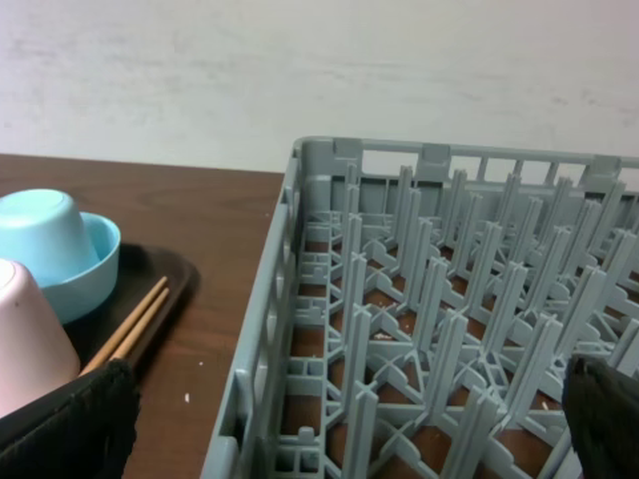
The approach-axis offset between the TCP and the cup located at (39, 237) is 19.4 cm.
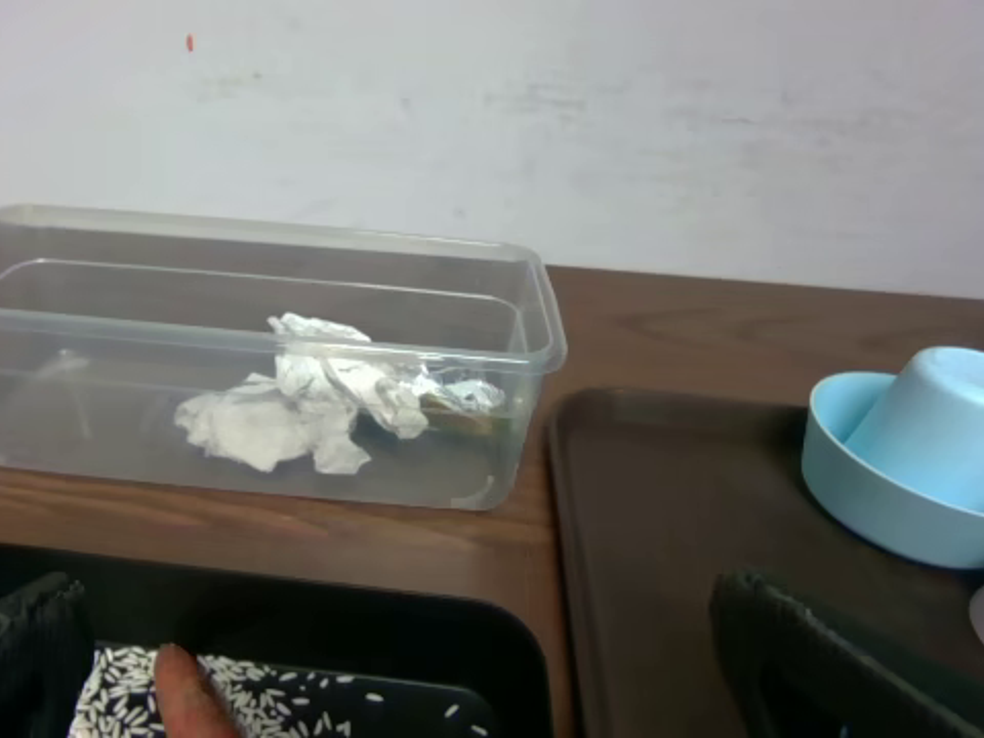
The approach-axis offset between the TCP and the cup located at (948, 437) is 18.9 cm.
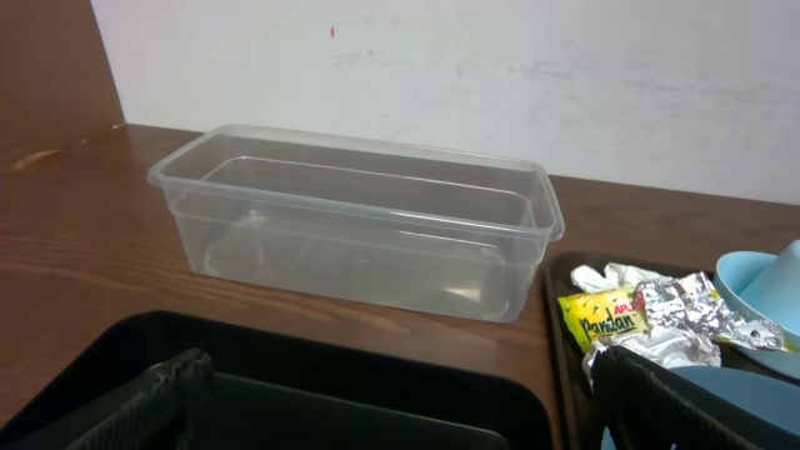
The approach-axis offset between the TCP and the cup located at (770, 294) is 18.4 cm.
